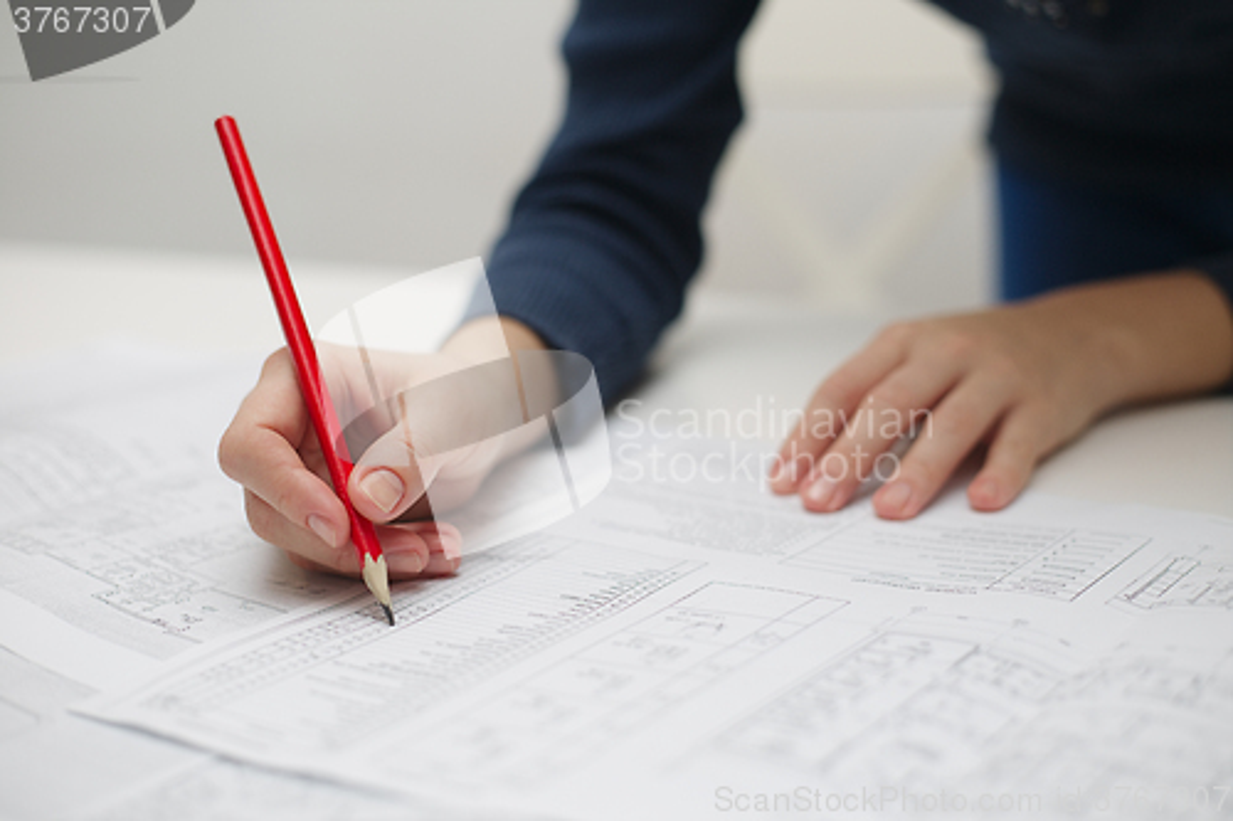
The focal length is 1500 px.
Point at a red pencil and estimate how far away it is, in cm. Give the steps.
Location: (304, 358)
Edges: (220, 117), (393, 620)
Span in the image = sqrt((393 - 220)^2 + (620 - 117)^2) = 532 px
Actual span: about 16.5 cm
Distance from the camera = focal length * actual span / span in the image = 1500 * 16.5 / 532 = 46.5 cm
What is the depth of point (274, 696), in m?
0.414
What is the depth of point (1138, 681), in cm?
40.9
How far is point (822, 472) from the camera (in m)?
0.559
